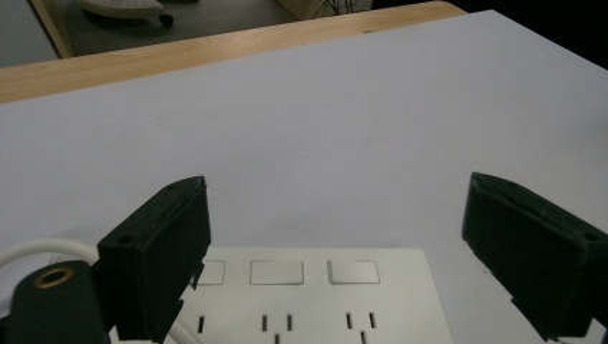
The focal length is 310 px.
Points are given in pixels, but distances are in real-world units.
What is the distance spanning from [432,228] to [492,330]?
0.243 feet

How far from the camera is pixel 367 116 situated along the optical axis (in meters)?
0.315

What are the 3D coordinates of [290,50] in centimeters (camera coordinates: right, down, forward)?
(-1.7, -15.0, 38.3)

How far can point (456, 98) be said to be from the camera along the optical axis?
358 millimetres

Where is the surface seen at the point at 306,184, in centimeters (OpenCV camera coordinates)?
(0.2, 1.0, 25.1)

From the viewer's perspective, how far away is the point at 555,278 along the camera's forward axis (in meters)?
0.065

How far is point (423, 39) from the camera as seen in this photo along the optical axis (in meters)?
0.447

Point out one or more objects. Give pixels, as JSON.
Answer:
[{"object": "white cable", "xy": [43, 248]}]

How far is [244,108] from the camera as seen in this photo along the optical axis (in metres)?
0.302

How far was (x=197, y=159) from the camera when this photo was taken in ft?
0.831

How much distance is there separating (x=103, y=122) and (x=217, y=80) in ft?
0.372

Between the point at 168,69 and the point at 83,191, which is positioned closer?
the point at 83,191

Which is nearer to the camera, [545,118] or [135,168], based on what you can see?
[135,168]

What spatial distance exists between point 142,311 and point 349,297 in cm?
12.9

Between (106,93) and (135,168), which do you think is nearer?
(135,168)

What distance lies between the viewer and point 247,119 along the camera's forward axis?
0.292 meters

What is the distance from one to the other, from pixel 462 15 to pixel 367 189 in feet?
1.500

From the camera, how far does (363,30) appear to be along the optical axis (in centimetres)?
47.9
